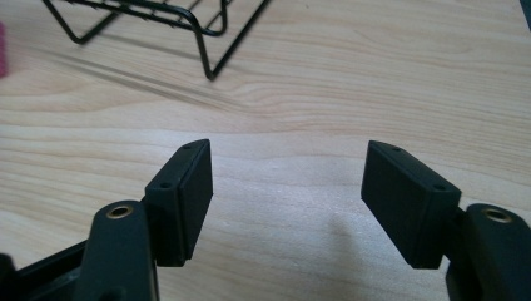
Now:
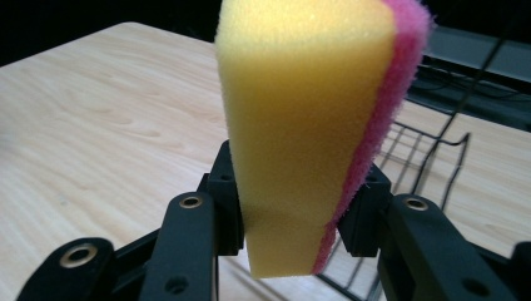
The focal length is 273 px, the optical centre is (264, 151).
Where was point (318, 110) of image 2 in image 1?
out of view
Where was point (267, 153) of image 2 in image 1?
moved
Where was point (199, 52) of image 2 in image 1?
out of view
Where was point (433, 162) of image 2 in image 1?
out of view
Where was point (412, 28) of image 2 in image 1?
moved
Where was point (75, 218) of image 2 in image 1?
out of view
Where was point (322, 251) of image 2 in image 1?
on the gripper
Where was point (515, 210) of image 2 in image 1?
out of view
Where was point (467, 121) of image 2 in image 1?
out of view
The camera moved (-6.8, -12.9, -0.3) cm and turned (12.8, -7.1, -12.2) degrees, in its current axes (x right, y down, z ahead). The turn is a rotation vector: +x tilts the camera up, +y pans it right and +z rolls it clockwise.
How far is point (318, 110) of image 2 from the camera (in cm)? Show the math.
Match in image 1: out of view, so can't triangulate
Depth ≈ 4.3 cm
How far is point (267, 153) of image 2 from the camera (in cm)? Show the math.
Match in image 1: it moved, so can't triangulate
Depth ≈ 5.2 cm
